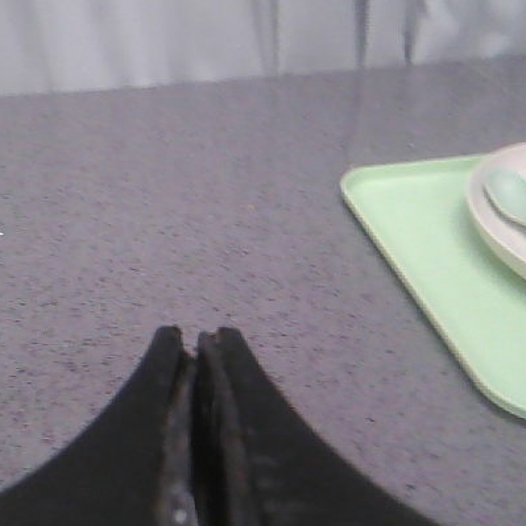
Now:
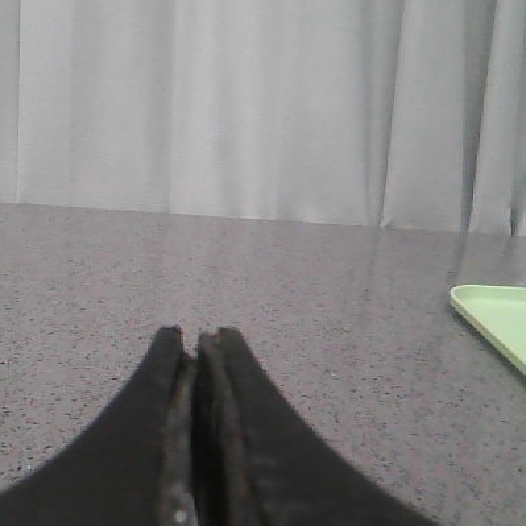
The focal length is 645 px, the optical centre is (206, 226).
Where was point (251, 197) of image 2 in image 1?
[139, 61]
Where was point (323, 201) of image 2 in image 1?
[216, 55]
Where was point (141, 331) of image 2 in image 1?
[42, 295]
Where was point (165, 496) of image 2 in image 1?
on the gripper
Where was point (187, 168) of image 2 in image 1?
[63, 38]
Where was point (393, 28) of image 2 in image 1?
out of view
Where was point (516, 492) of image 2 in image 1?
[395, 442]
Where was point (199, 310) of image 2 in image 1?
[99, 250]
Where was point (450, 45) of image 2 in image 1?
out of view
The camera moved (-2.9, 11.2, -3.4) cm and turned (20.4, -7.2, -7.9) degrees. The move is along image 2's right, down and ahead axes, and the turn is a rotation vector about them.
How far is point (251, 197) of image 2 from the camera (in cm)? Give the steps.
Same point in image 1: (139, 61)
Lens distortion: small
Without the rotation = (139, 61) rotated by (-20.4, 7.2, 7.9) degrees = (228, 292)
Parallax in y = 292 - 197 = 95 px
Pixels from centre = 292 - 226 = 66 px
Depth = (focal length · move down - pixels from centre · move ahead) / parallax = (645 · 11.2 - 66 · (-3.4)) / 95 = (7224 - (-224.4)) / 95 = 7448.4 / 95 = 78.4 cm
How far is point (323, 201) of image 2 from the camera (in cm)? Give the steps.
Same point in image 1: (216, 55)
Lens distortion: small
Without the rotation = (216, 55) rotated by (-20.4, 7.2, 7.9) degrees = (304, 296)
Parallax in y = 296 - 201 = 95 px
Pixels from centre = 296 - 226 = 70 px
Depth = (focal length · move down - pixels from centre · move ahead) / parallax = (645 · 11.2 - 70 · (-3.4)) / 95 = (7224 - (-238)) / 95 = 7462 / 95 = 78.5 cm
